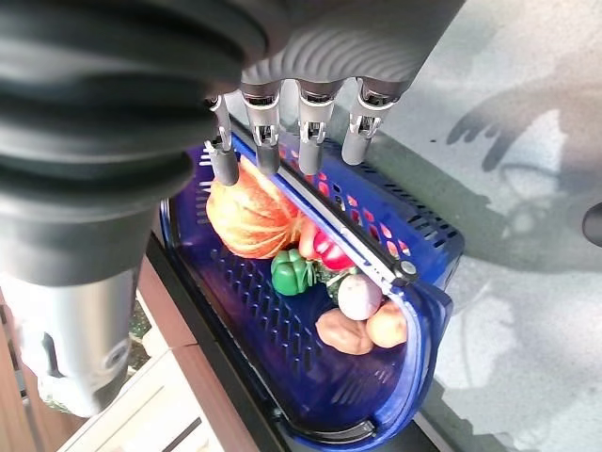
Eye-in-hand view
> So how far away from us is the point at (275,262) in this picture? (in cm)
50.9cm from the camera.
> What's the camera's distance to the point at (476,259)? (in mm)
About 533mm from the camera.
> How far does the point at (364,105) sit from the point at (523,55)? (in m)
Around 0.461m.
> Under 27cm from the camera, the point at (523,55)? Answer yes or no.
No
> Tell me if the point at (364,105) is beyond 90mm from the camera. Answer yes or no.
Yes
